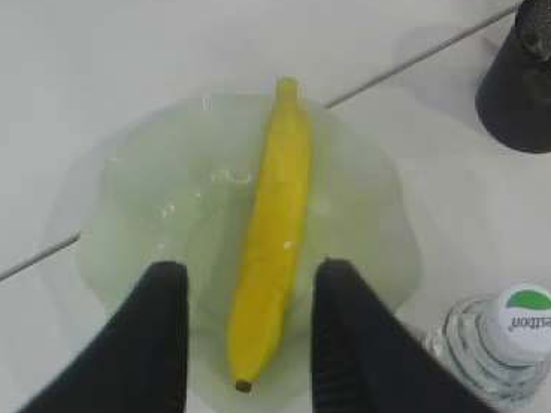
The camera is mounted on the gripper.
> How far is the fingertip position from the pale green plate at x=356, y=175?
Around 15.9 in
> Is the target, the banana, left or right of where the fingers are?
Right
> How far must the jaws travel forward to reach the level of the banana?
Around 13.2 in
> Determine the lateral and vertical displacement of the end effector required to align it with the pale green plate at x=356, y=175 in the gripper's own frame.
Right 3.1 in, down 5.8 in
